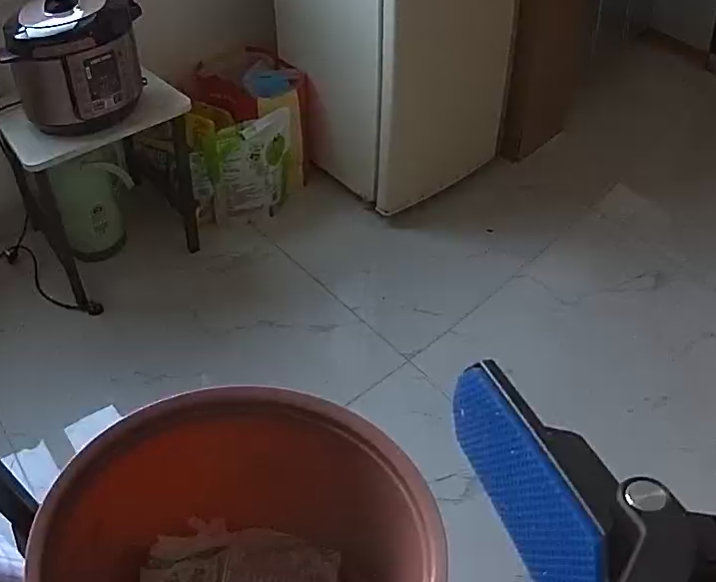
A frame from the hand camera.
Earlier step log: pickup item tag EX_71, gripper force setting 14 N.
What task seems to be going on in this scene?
It looks like something is being dropped into or picked out of a round bin on the floor.
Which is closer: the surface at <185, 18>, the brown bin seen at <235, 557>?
The brown bin seen at <235, 557>
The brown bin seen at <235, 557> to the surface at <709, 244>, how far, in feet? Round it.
Approx. 6 ft
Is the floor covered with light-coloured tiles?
Yes, it is.
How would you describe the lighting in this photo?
The lighting is rather dim, with the room mostly in shadow.
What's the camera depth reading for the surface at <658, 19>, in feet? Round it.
Approx. 8 ft
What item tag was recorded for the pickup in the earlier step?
EX_71
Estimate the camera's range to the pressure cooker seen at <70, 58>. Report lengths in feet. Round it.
Approx. 3 ft
